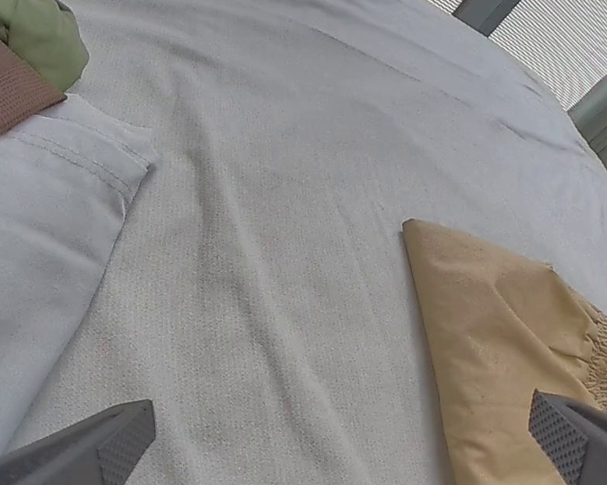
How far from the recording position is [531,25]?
121.9cm

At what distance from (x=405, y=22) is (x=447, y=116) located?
338mm

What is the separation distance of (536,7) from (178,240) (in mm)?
1534

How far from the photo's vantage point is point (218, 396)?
0.204 meters

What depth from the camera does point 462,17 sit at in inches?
49.38

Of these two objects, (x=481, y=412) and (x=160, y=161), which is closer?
(x=481, y=412)

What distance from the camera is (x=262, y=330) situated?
238 millimetres

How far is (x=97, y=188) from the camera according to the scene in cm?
20.3

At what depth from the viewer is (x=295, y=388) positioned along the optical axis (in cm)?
22.8

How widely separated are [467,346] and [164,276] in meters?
0.201

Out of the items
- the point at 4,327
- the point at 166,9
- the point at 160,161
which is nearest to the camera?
the point at 4,327

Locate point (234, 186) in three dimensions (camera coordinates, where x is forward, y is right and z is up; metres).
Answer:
(0.282, -0.049, 0.039)

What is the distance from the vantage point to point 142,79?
29.1cm

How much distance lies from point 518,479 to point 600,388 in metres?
0.175

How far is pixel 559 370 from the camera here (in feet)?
0.859

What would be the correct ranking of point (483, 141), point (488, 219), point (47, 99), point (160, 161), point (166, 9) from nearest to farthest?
point (47, 99) → point (160, 161) → point (166, 9) → point (488, 219) → point (483, 141)

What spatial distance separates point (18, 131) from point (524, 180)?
2.079 ft

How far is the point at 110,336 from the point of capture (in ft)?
0.633

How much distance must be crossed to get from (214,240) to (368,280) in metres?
0.118

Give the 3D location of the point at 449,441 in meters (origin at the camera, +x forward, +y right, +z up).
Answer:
(0.240, 0.093, -0.131)

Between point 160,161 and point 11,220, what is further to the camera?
point 160,161

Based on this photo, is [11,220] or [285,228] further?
[285,228]

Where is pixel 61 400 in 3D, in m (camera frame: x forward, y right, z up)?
(0.167, -0.111, -0.074)
